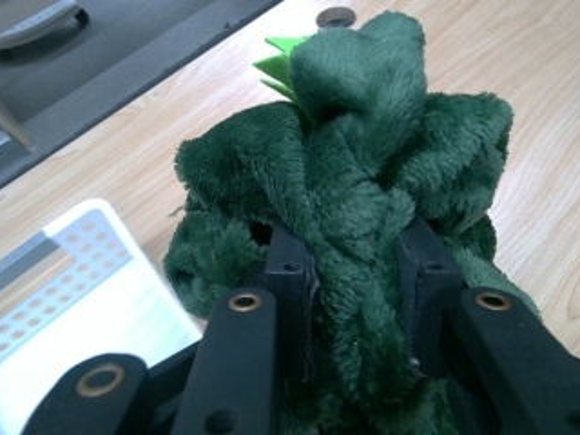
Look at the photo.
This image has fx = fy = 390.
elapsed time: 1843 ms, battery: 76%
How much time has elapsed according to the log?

The elapsed time is 1843 ms.

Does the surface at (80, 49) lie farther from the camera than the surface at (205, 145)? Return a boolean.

True

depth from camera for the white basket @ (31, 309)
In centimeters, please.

31.1 centimetres

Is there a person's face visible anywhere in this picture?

No, there isn't a face anywhere in view.

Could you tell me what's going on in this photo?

A black gripper is holding a fuzzy dark green plush item with bright green spikes above a light wooden surface. A white plastic basket with holes sits to the left, and a small round grey object lies near the top. Beyond the edge of the surface is a grey floor with part of what may be a chair.

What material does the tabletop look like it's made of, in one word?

Wood

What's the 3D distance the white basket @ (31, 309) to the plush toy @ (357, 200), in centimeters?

32.1 centimetres

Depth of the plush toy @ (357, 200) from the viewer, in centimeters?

8.5 centimetres

